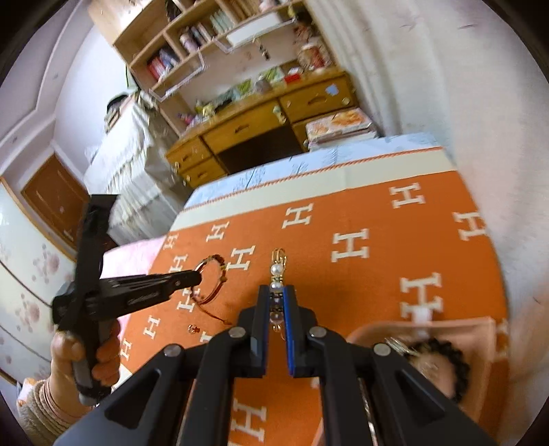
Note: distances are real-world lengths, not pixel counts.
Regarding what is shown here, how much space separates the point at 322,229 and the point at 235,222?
7.19 inches

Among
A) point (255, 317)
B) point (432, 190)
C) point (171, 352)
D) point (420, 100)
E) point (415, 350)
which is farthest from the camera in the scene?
point (420, 100)

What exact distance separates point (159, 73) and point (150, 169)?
0.743m

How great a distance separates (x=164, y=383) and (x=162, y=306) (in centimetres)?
37.2

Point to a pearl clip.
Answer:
[277, 274]

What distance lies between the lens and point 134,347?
0.321m

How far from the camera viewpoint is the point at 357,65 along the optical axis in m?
0.538

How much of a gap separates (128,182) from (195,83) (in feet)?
3.032

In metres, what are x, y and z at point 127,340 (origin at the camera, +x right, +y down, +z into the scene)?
(-0.337, 0.237, 0.344)

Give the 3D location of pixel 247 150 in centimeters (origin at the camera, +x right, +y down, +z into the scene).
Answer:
(-17.0, -52.1, 119.3)

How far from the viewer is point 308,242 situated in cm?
29.0

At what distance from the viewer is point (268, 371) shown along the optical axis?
0.655 ft

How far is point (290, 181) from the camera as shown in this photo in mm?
401

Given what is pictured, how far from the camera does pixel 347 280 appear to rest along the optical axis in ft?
0.745

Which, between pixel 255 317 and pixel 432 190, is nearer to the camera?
pixel 255 317

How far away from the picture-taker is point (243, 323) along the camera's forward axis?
0.291ft

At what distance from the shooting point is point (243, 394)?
0.628 feet

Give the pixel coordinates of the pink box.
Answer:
(480,360)

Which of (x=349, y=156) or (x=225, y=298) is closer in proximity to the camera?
(x=225, y=298)
